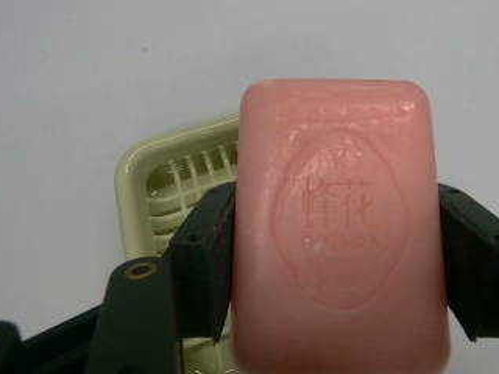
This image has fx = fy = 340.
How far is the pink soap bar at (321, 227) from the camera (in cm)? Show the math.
Real span ≈ 4.7 cm
Endpoints: (236, 227), (438, 227)
Apparent span = 438 - 236 = 202 px
Distance = focal length × real span / apparent span = 340 × 4.7 / 202 = 7.9 cm
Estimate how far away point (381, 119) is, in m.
0.08
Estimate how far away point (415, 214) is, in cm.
7.7
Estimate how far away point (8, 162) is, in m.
0.20
